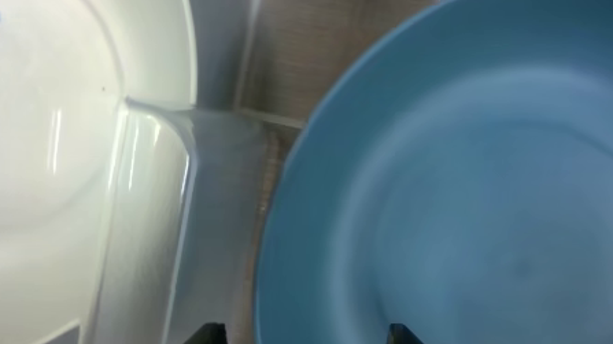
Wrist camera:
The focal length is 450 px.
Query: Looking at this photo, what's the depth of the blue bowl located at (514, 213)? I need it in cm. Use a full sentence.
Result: From the lens, the blue bowl located at (514, 213) is about 17.9 cm away.
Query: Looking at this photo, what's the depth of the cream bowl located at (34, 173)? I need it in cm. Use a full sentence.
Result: From the lens, the cream bowl located at (34, 173) is about 19.0 cm away.
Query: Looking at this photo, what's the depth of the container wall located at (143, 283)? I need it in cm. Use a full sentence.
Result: From the lens, the container wall located at (143, 283) is about 19.2 cm away.
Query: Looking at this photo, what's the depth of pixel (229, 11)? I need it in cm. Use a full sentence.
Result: From the lens, pixel (229, 11) is about 18.6 cm away.
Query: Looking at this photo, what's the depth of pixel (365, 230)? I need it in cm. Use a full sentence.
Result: From the lens, pixel (365, 230) is about 17.7 cm away.
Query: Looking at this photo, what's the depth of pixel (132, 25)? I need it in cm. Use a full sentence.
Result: From the lens, pixel (132, 25) is about 18.7 cm away.
